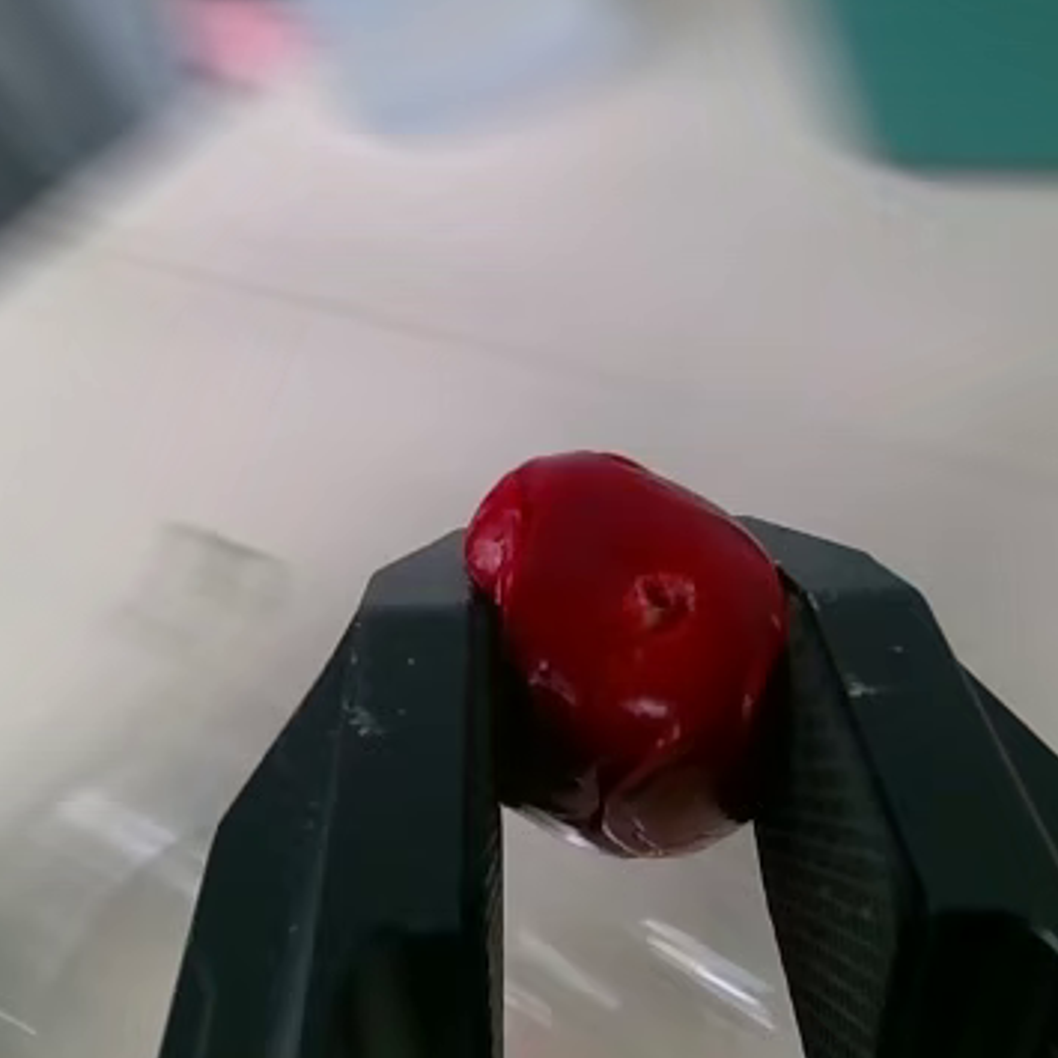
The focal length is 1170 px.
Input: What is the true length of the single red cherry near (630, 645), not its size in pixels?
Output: Best guess, 28 millimetres.
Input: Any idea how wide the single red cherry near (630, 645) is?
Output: It's about 18 millimetres across.
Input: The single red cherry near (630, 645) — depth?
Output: Its depth is about 73 millimetres.
